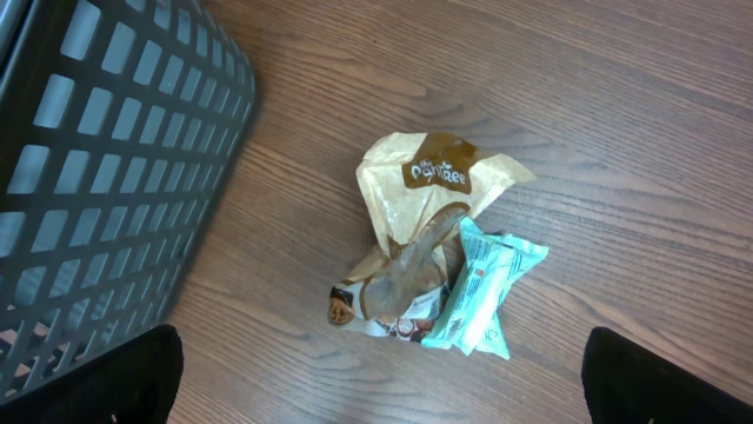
Q1. How far must I push the gripper forward so the fingertips line up with the tan packet located at (427, 176) (metres)? Just the number.
A1. 0.223

Q2. How far must I push the gripper forward so the fingertips line up with the teal packet located at (500, 254) (metres)? Just the number.
A2. 0.214

Q3. Give the horizontal offset in the image from the fingertips to the tan packet located at (427, 176). Use metres. Just the number. Count right as positive.
A3. 0.040

Q4. From the jaws, how far left or right is the teal packet located at (500, 254) (metres)? Just the number. Positive means right.
A4. 0.107

